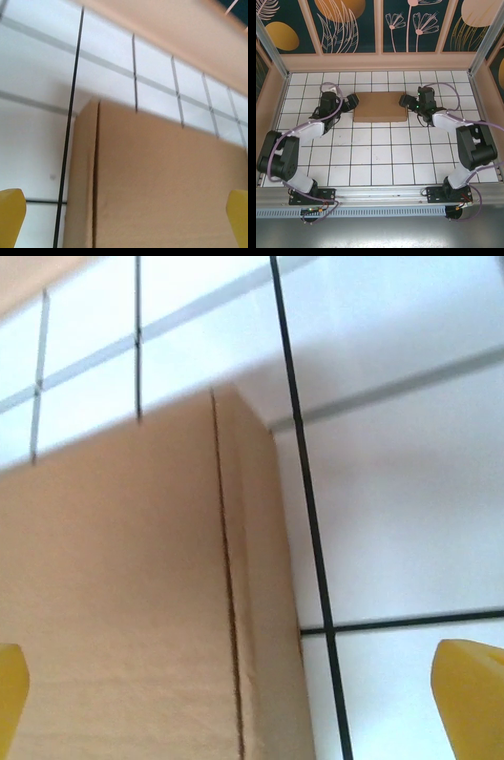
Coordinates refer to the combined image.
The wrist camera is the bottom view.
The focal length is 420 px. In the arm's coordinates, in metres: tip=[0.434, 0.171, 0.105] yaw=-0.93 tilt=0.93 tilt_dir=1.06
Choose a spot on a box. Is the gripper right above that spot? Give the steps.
Box: pixel (94, 602)
Where the gripper would land: (337, 664)
Error right in the image ~ -0.084 m
Error up in the image ~ 0.026 m
Image right, in the arm's axes = (cos(yaw), sin(yaw)) = (cos(-0.93), sin(-0.93)) = (0.598, -0.802)
Image up, in the arm's axes = (-sin(yaw), cos(yaw)) = (0.802, 0.598)
Move = error right * image right + error up * image up = -0.084 * (0.598, -0.802) + 0.026 * (0.802, 0.598) = (-0.029, 0.083) m
Goal = tip + move = (0.434, 0.171) + (-0.029, 0.083) = (0.405, 0.254) m
Distance to move = sqrt((-0.029)**2 + 0.083**2) = 0.088 m
Lined up (within 0.02 m)? 0.088 >= 0.02, so no
